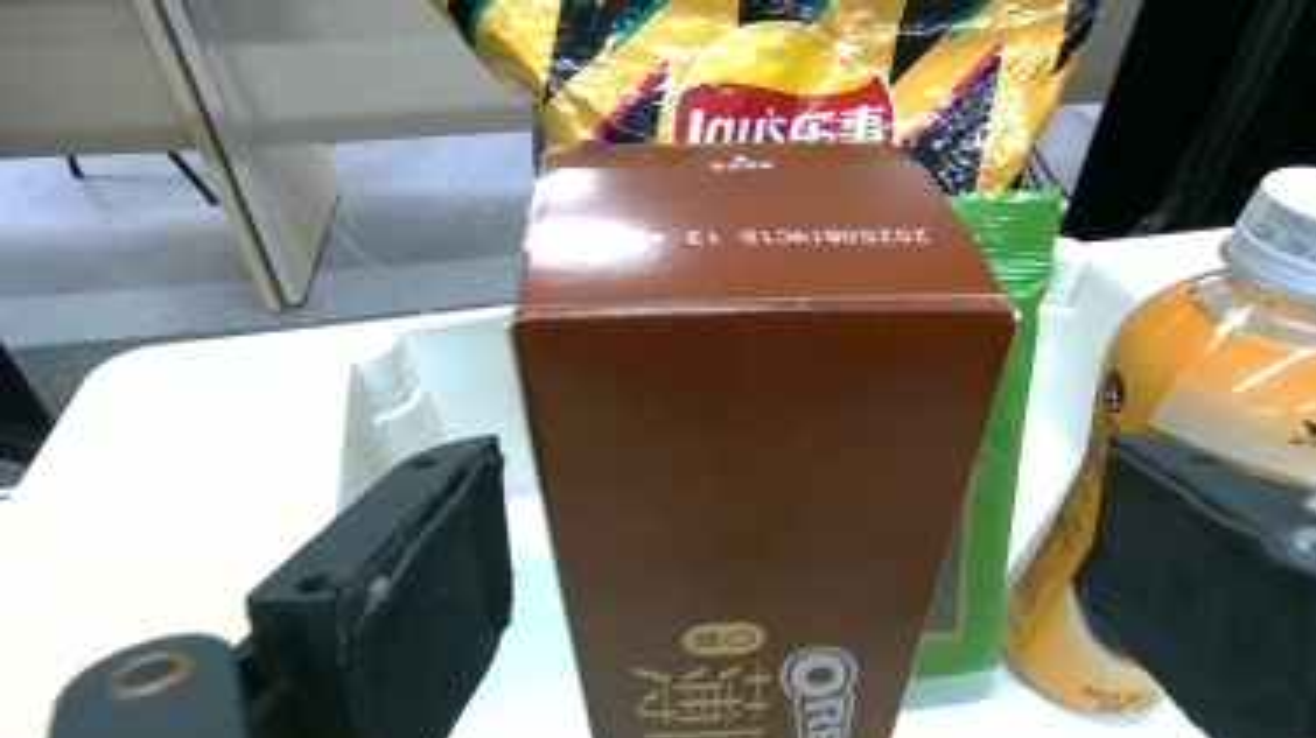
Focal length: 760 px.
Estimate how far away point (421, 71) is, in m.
1.329
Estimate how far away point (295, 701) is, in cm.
6.4
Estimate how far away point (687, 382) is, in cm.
8.2
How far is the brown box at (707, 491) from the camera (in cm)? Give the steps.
Real span ≈ 5.2 cm
Opposite edges: (544, 491), (964, 491)
Apparent span = 964 − 544 = 420 px
Depth = focal length × real span / apparent span = 760 × 5.2 / 420 = 9.4 cm
